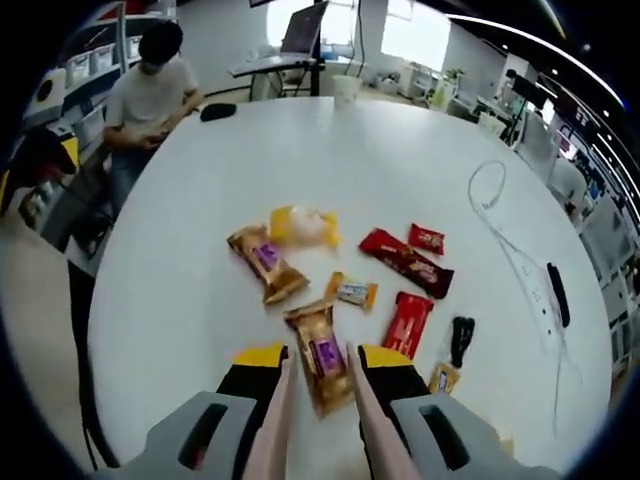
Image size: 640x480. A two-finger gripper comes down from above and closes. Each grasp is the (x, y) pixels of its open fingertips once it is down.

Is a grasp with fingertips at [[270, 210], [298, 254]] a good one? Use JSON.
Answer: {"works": true}

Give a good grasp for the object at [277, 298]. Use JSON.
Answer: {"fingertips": [[271, 207], [298, 261]]}

